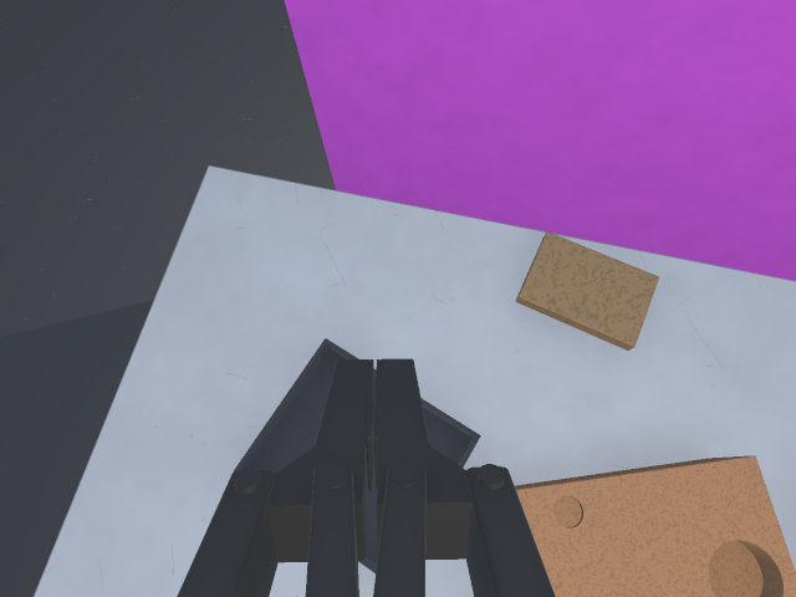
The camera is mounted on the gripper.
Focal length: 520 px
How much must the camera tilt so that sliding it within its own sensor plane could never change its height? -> Roughly 19 deg.
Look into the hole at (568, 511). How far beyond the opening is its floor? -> Roughly 0.4 cm.
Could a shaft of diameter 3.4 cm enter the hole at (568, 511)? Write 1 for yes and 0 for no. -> 0
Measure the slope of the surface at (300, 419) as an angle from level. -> Roughly 0 deg.
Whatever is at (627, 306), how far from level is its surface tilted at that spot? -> Roughly 0 deg.
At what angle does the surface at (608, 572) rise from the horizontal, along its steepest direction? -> Roughly 0 deg.
